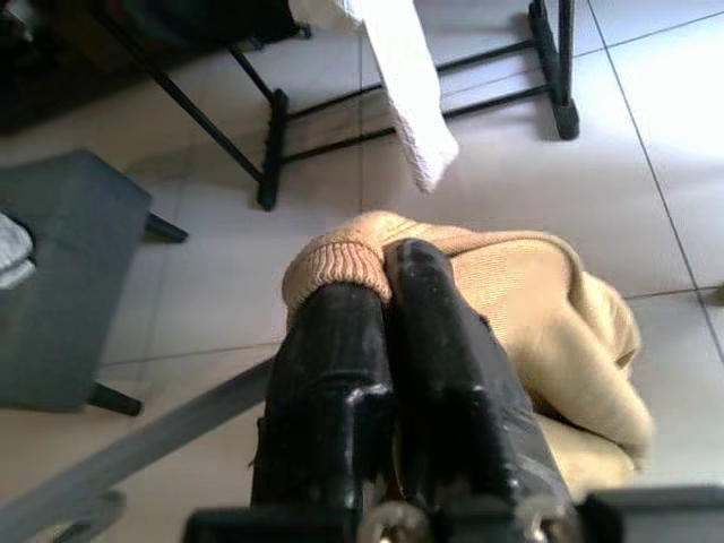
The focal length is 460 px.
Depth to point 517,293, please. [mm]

117

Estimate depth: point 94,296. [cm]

91.8

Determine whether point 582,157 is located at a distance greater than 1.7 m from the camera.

no

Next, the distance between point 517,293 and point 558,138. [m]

0.883

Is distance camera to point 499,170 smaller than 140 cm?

yes

